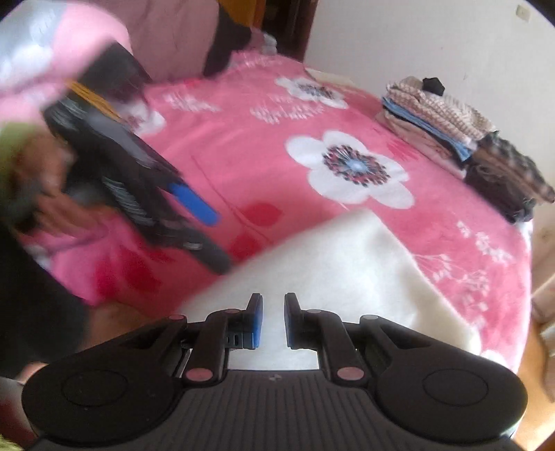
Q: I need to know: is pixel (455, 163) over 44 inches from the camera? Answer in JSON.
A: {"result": false}
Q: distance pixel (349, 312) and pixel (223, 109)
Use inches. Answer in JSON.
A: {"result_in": 20.4}
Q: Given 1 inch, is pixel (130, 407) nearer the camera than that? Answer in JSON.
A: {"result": false}
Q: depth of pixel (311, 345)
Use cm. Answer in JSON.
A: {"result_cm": 9.0}
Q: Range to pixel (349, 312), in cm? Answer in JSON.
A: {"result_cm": 21.1}
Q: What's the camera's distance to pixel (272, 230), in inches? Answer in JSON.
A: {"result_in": 13.7}
